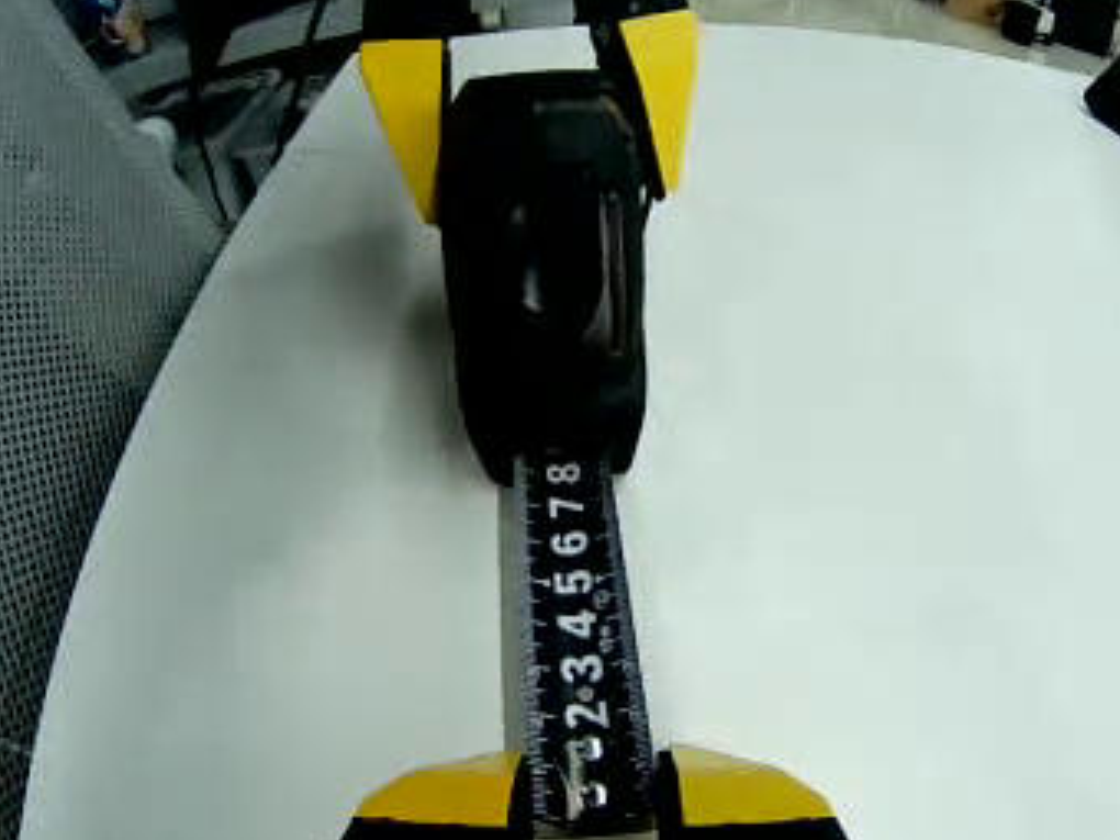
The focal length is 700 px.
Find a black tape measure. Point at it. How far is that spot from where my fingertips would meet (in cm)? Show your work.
Where the fingertips would meet: pixel (593, 747), depth ≈ 12.5 cm
Black tape measure: pixel (588, 713), depth ≈ 12.6 cm
Ahead = object depth - fingertip depth = 12.6 - 12.5 = 0.1 cm
Right of the fingertips ≈ -0.1 cm
Down from the fingertips ≈ -0.7 cm
Straight-line distance = sqrt(ahead^2 + right^2 + down^2) = sqrt(0.1^2 + (-0.1)^2 + (-0.7)^2) = 0.7 cm
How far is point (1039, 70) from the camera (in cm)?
46.2
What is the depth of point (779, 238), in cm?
25.0
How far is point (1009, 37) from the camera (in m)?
3.181
